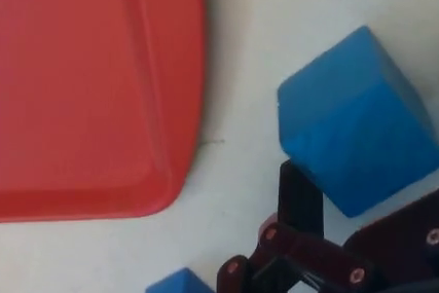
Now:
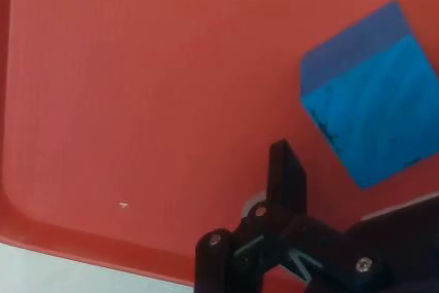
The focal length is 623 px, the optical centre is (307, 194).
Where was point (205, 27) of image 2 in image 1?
out of view
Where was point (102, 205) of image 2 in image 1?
out of view
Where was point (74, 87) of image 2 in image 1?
out of view
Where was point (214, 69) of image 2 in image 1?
out of view
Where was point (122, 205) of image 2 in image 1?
out of view
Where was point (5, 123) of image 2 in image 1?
out of view
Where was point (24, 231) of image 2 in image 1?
out of view
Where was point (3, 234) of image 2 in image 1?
out of view
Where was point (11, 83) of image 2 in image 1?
out of view
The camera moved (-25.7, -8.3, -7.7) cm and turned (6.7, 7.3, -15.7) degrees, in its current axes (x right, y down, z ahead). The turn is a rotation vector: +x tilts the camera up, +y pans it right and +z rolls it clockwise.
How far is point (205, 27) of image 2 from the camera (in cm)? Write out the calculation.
Match in image 1: out of view, so can't triangulate
Estimated depth ≈ 27.0 cm
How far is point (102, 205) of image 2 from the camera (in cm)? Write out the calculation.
Match in image 1: out of view, so can't triangulate
Estimated depth ≈ 32.2 cm
